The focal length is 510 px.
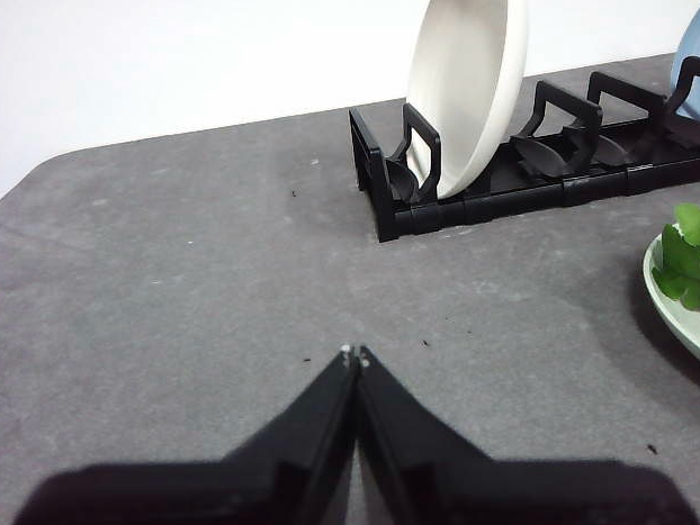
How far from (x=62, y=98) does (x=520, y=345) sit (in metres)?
0.677

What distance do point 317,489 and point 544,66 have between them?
2.739 feet

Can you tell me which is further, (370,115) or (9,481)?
(370,115)

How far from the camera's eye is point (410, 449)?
3.21 inches

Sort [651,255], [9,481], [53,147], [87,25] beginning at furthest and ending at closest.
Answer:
[53,147] → [87,25] → [651,255] → [9,481]

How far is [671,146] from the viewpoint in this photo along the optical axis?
0.479 m

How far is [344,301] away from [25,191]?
47.0 cm

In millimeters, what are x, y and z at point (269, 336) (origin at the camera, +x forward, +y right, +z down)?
(332, -52, 48)

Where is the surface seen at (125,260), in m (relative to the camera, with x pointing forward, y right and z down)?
(0.439, -0.191, -0.002)

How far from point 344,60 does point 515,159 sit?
0.337 meters

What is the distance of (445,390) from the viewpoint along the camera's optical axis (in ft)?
0.911

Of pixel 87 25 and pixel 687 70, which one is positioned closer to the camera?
pixel 687 70

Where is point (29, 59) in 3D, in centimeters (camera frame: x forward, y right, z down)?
(66.1, -41.1, -26.2)

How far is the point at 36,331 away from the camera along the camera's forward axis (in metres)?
0.368

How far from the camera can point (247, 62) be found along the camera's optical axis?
27.58 inches

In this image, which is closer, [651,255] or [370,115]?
[651,255]

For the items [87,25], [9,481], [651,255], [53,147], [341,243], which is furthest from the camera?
[53,147]

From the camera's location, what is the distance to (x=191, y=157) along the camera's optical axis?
0.637 m

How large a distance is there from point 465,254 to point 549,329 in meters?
0.096

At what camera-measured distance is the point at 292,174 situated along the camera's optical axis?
55.3 cm

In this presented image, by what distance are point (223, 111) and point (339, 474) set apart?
0.700m

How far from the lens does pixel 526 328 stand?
30.9 centimetres

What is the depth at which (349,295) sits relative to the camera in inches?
14.14
